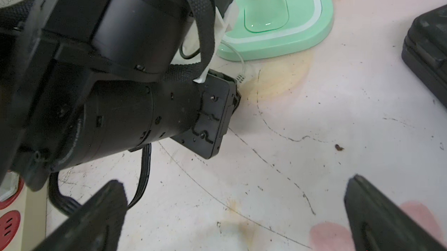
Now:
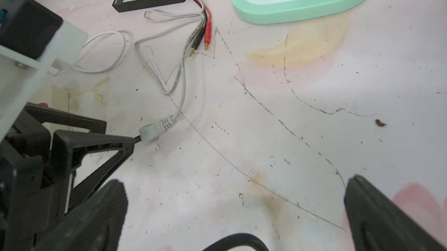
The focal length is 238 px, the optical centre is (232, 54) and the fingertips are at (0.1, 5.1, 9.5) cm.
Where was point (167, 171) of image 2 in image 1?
[148, 206]
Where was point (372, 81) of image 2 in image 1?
[331, 110]
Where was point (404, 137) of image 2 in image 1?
[359, 159]
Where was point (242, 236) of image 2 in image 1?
out of view
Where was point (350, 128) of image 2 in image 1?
[314, 153]
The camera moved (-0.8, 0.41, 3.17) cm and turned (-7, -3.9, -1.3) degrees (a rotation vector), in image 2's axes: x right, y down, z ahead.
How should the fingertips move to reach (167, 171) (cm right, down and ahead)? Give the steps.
In image 1: (148, 206)
Lens distortion: small
Corrected for the turn = (148, 206) rotated by (7, 3.9, 1.3) degrees = (168, 164)
Parallax in y = 164 - 171 = -7 px, too small to triangulate
Depth by eye ≈ 25.2 cm
Right of the camera ≈ -6.8 cm
Down from the camera ≈ 11.6 cm
From the fingertips = (right, down, depth) - fingertips = (-6.8, 11.6, 25.2) - (0.1, 5.1, 9.5) = (-6.9, 6.5, 15.7) cm
Between the fingers? no
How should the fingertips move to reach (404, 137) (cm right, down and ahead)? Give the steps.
In image 1: (359, 159)
Lens distortion: small
Corrected for the turn = (359, 159) rotated by (7, 3.9, 1.3) degrees = (372, 132)
Parallax in x = 372 - 404 = -32 px
Pixels from centre = 372 - 232 = 140 px
Depth = (focal length × move right - pixels from centre × move ahead) / parallax = (238 × (-0.8) - 140 × 3.17) / (-32) = (-190.4 - 443.8) / (-32) = -634.2 / (-32) = 19.8 cm
Right of the camera ≈ 14.4 cm
Down from the camera ≈ 6.5 cm
From the fingertips = (right, down, depth) - fingertips = (14.4, 6.5, 19.8) - (0.1, 5.1, 9.5) = (14.3, 1.4, 10.3) cm
Between the fingers? no
